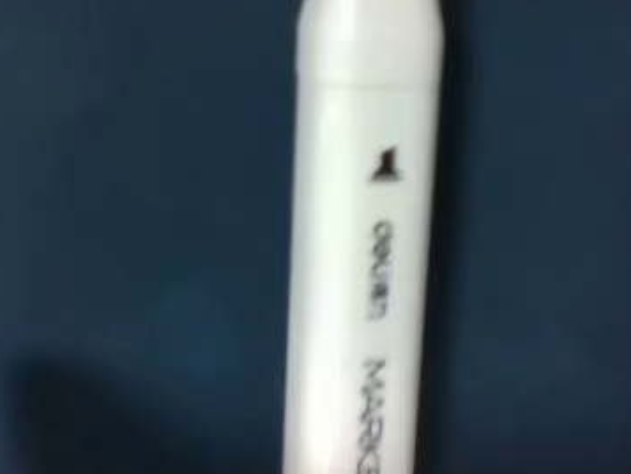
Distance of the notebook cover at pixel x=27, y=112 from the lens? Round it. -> 14 centimeters
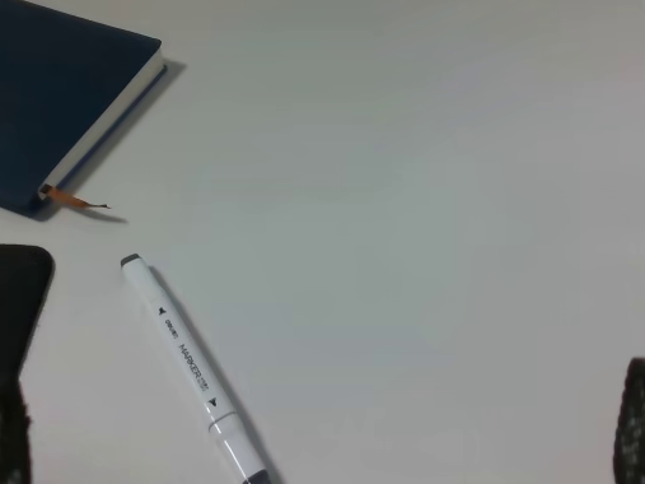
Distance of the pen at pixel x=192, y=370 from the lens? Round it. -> 39 centimeters
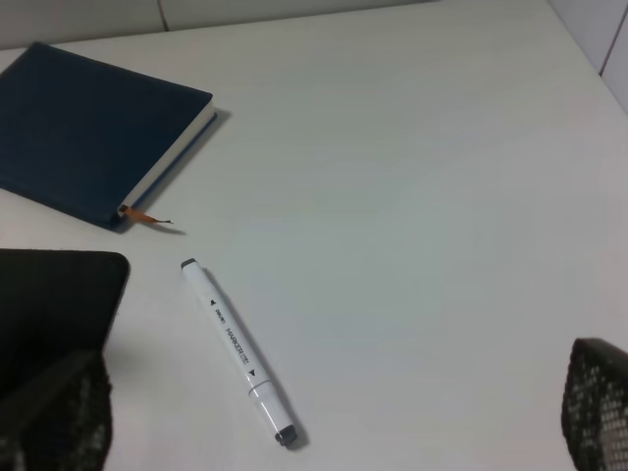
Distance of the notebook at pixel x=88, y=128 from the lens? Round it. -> 53 centimeters
